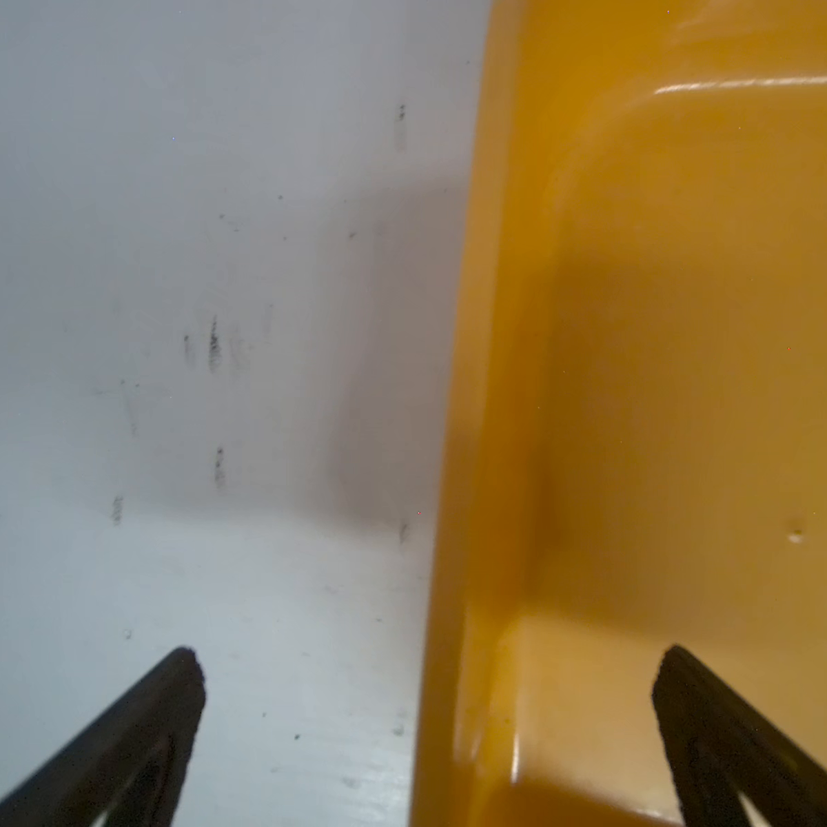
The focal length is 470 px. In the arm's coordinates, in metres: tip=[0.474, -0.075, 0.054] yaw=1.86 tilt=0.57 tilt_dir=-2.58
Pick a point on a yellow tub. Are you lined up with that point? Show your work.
Yellow tub: pixel (768, 449)
Where the gripper would land: (442, 606)
Gap right in the picture ~ 0.084 m
Gap up in the picture ~ 0.041 m
Picture right, in the arm's axes = (cos(yaw), sin(yaw)) = (cos(1.86), sin(1.86)) = (-0.285, 0.958)
Picture up, in the arm's axes = (-sin(yaw), cos(yaw)) = (-0.958, -0.285)
Move = gap right * picture right + gap up * picture up = 0.084 * (-0.285, 0.958) + 0.041 * (-0.958, -0.285) = (-0.063, 0.069) m
Target = tip + move = (0.474, -0.075) + (-0.063, 0.069) = (0.411, -0.006) m
Distance to move = sqrt((-0.063)**2 + 0.069**2) = 0.093 m
Lined up (within 0.02 m)? 0.093 >= 0.02, so no
